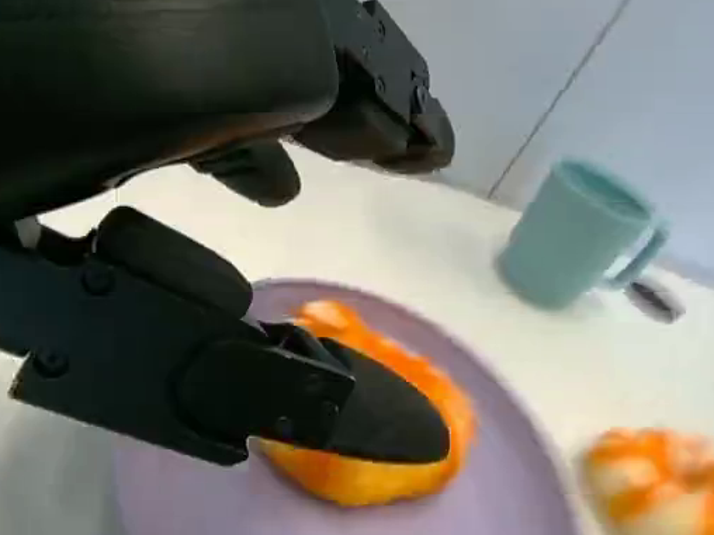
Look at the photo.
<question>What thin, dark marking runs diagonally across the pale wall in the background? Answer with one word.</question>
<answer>Line</answer>
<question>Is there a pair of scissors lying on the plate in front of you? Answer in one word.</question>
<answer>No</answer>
<question>Say the depth of the plate at (508,528).</question>
<answer>The distance between the lens and the plate at (508,528) is 10.0 inches.</answer>
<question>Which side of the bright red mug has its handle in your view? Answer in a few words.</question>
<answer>The mug is light teal; handle on the right.</answer>
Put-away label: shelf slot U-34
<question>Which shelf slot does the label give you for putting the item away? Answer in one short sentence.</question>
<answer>The label gives shelf slot U-34.</answer>
